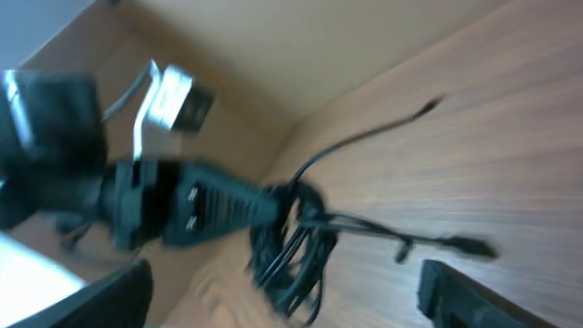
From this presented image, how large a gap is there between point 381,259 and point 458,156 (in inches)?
5.79

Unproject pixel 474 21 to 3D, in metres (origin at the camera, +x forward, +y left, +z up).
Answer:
(0.519, -0.318, 0.247)

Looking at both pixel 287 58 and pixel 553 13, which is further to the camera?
pixel 287 58

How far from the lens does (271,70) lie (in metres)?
0.945

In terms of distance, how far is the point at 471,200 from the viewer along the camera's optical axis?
0.293 m

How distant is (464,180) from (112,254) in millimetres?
864

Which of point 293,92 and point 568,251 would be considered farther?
point 293,92

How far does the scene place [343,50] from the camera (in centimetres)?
73.8

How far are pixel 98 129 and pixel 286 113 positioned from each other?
887mm

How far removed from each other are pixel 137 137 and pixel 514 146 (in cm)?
33.9

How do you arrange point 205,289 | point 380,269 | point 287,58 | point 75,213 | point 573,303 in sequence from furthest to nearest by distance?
point 287,58
point 205,289
point 380,269
point 75,213
point 573,303

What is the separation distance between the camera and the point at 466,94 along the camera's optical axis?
40.8 centimetres

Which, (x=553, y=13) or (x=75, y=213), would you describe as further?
(x=553, y=13)

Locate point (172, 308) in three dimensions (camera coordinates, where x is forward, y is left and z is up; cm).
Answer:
(86.6, 34.5, -42.0)

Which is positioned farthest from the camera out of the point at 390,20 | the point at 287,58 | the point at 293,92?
the point at 293,92

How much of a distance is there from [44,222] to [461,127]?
959mm

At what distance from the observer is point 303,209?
20.3 cm

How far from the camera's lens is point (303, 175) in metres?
0.703

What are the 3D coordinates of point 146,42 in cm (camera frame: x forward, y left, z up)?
(96.9, 47.1, 39.5)

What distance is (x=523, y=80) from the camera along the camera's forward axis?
341 mm

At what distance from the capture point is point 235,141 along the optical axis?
1027 mm

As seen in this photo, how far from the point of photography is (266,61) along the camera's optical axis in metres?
0.929

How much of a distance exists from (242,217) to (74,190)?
13.1 centimetres
